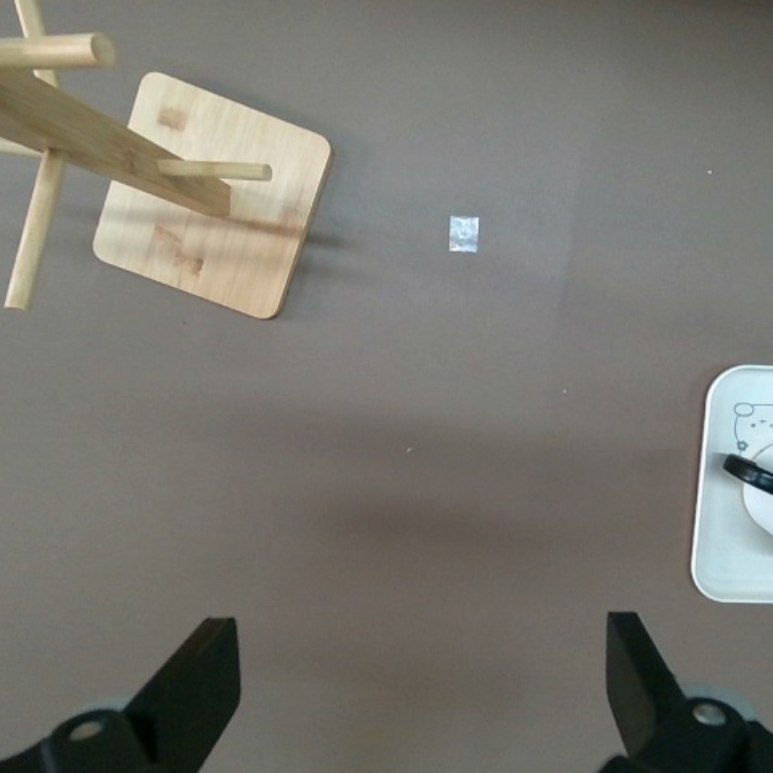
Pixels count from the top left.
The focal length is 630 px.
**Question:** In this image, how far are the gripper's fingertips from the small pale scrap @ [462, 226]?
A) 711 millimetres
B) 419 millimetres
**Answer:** B) 419 millimetres

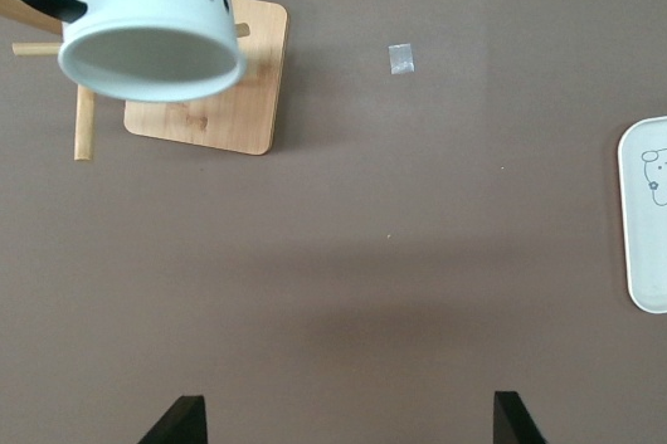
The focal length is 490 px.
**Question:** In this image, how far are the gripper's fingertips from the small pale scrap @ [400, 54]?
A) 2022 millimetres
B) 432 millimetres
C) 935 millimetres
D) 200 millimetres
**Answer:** B) 432 millimetres

